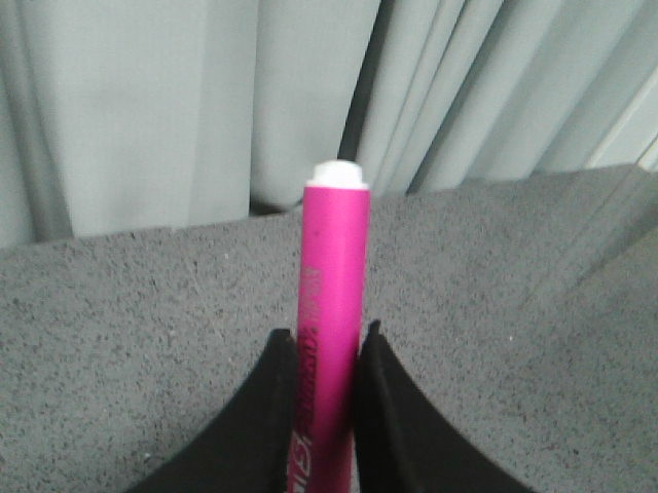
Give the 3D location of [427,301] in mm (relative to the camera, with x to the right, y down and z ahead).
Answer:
(75, 58, 389)

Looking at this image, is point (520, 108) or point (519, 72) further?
point (520, 108)

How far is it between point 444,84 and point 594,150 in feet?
1.046

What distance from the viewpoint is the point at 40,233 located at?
13.30 inches

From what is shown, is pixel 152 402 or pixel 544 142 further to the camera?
pixel 544 142

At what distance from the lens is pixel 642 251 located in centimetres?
54.2

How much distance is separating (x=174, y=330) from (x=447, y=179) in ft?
1.152

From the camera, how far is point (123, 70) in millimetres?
279

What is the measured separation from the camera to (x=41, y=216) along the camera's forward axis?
0.338m

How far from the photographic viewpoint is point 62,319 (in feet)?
0.949

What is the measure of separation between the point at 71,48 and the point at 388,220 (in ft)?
0.911

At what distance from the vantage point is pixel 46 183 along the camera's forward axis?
0.331m

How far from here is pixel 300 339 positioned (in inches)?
4.11

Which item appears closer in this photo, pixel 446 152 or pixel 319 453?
pixel 319 453

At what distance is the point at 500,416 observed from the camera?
0.328 meters

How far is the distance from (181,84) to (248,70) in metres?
0.051

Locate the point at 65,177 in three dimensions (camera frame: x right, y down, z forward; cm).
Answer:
(-16.7, -3.1, 32.3)

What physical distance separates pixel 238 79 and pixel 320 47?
0.277ft

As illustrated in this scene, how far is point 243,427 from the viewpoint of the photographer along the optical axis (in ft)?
0.245

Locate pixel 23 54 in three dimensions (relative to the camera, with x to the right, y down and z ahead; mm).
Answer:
(-168, -94, 281)

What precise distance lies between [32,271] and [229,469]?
293 mm

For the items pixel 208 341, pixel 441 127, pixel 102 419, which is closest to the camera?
pixel 102 419

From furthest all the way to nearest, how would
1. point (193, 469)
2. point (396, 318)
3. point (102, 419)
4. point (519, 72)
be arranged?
point (519, 72) > point (396, 318) > point (102, 419) > point (193, 469)
